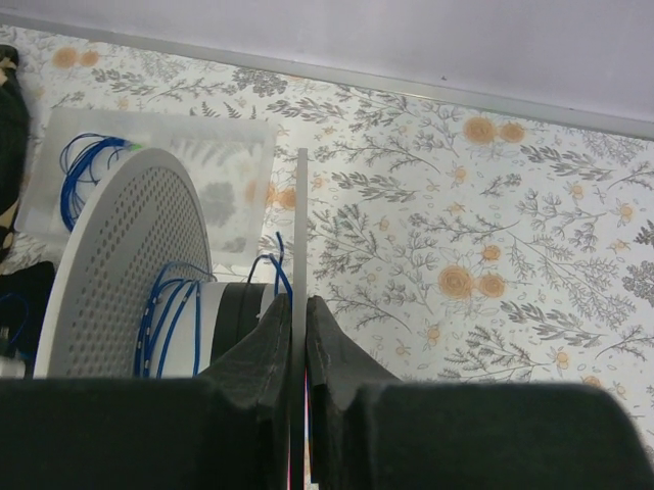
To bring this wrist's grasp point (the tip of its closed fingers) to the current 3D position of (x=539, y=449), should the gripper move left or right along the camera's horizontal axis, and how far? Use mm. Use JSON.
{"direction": "right", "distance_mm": 24}

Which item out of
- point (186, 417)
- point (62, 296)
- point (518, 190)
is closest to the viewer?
point (186, 417)

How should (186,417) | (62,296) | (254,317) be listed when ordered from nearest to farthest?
(186,417)
(62,296)
(254,317)

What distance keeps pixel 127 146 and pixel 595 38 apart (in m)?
0.568

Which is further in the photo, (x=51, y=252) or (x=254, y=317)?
(x=51, y=252)

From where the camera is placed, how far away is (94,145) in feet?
1.901

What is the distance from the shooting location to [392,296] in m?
0.521

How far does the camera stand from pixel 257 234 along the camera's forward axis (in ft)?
1.803

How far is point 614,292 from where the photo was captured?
511 millimetres

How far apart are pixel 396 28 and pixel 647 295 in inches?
16.55

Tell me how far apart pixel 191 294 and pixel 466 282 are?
0.408 m

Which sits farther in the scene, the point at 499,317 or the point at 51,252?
the point at 51,252

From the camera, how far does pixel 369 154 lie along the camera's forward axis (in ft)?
1.888

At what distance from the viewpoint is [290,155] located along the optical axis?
1.903 ft

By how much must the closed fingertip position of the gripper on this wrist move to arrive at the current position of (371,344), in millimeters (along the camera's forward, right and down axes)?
(357, 59, 94)

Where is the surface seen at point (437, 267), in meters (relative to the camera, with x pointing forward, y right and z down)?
(0.528, 0.130, 0.027)

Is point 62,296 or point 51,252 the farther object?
point 51,252

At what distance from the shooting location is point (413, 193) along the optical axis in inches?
21.92

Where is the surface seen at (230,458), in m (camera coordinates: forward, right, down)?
(0.041, -0.009, 0.020)

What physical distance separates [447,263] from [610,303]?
182 mm

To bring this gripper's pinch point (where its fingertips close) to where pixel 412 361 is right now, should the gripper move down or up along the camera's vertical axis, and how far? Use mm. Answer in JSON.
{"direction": "down", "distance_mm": 111}

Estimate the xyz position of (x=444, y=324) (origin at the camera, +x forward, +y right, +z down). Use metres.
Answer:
(0.509, 0.132, 0.090)

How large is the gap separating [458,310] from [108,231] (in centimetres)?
44.3

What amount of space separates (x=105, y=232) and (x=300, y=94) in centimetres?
51.6

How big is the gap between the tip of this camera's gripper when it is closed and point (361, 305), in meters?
0.377

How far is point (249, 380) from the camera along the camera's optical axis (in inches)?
3.02

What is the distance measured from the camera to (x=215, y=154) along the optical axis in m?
0.585
